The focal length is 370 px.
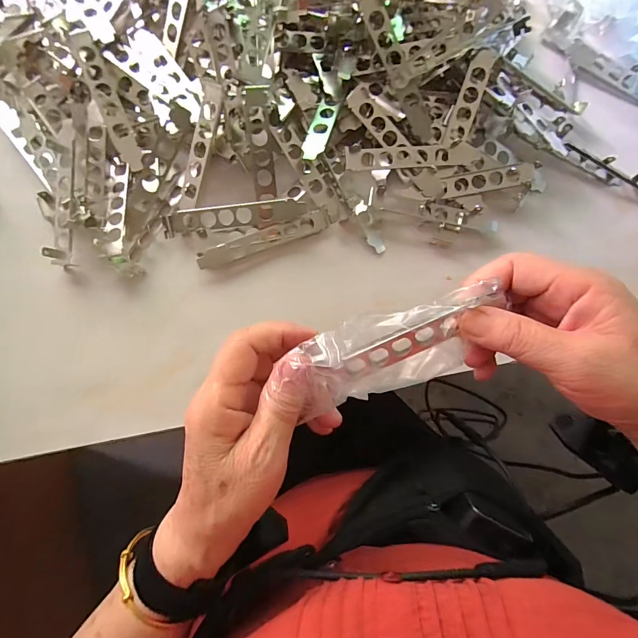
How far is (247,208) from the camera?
1.024 feet

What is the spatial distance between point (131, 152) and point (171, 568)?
1.040 feet

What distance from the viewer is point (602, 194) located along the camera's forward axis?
353 mm

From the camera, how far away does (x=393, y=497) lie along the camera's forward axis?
329mm

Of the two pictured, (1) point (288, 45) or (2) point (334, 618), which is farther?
(1) point (288, 45)

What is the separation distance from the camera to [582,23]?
35.6cm

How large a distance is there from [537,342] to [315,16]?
0.316 metres

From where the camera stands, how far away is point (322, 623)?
0.612 ft

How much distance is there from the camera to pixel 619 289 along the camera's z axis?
7.74 inches

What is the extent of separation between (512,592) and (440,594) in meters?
0.040

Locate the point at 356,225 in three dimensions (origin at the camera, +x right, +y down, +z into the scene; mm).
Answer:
(34, -85, 335)

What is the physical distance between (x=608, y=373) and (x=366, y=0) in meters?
0.316

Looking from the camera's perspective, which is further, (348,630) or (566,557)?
(566,557)

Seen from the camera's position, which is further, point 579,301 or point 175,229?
point 175,229

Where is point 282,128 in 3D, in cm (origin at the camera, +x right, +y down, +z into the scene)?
(-3.2, -16.7, 32.2)

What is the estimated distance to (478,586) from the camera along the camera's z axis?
0.666 ft

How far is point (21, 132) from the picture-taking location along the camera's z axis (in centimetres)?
32.0

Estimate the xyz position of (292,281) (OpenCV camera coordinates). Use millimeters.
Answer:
(-24, -34, 330)

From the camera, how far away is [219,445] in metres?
0.205

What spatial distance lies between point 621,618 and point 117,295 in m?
0.394
